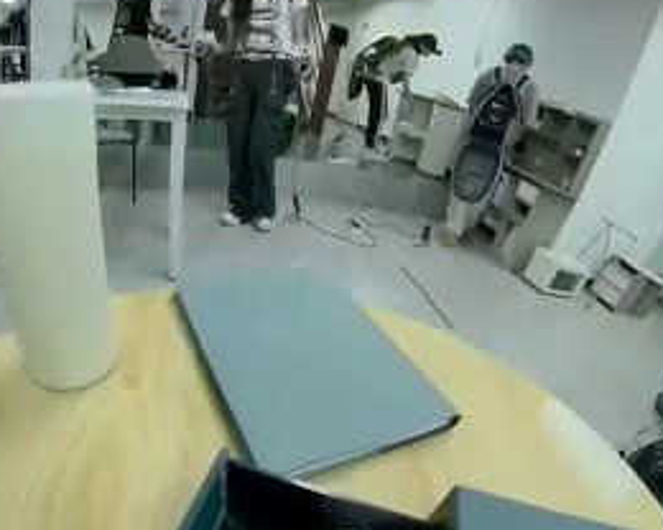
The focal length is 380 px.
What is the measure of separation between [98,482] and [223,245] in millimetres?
2109

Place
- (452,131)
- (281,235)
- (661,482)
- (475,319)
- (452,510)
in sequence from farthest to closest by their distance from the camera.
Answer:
1. (452,131)
2. (281,235)
3. (475,319)
4. (661,482)
5. (452,510)

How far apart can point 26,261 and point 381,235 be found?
2768mm

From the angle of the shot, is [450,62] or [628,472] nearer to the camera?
[628,472]

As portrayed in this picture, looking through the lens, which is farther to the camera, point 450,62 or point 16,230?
point 450,62

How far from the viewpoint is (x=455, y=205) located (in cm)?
300.6

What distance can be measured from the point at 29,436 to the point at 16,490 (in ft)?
0.120

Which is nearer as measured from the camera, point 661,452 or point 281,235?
point 661,452

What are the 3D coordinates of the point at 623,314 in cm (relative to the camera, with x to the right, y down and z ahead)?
(253.0, 26.7, 294.2)

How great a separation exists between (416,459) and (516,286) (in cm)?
278.7

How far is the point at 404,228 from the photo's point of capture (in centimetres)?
316.9

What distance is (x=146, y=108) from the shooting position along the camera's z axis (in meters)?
1.388

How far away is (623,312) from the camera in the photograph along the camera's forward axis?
2926 mm

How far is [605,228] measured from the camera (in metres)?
2.921

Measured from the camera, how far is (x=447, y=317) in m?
2.031

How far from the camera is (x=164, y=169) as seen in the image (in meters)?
2.983

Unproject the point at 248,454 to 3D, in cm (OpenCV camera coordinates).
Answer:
(-4.6, 10.0, 18.7)

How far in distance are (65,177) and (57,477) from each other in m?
0.152

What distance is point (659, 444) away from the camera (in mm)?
947

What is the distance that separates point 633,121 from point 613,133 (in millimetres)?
235

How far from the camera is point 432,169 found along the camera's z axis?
13.880 feet

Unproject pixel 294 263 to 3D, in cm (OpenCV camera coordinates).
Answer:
(-20.4, -1.1, 218.7)

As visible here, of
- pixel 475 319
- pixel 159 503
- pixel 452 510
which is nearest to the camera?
pixel 452 510
